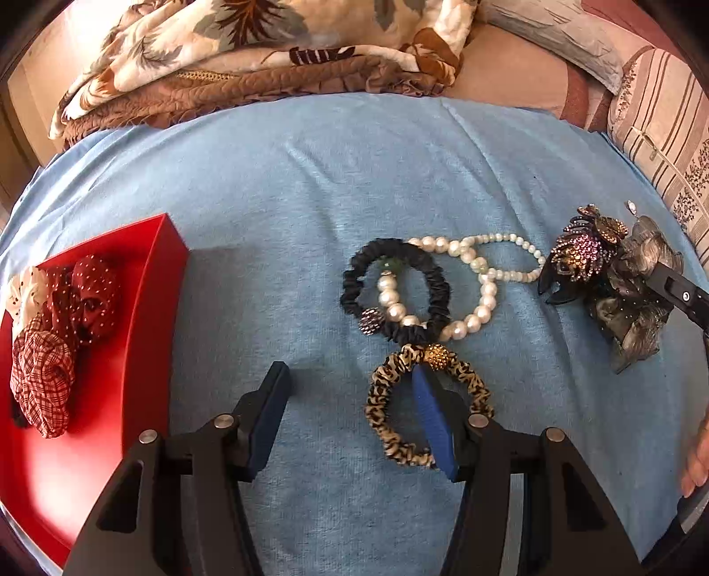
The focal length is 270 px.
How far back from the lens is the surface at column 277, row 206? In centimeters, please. 17.7cm, roughly.
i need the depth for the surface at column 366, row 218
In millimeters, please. About 172mm.
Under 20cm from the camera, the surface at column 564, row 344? yes
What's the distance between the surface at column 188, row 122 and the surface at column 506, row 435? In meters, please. Looks like 0.451m.
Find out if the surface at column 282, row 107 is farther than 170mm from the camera yes
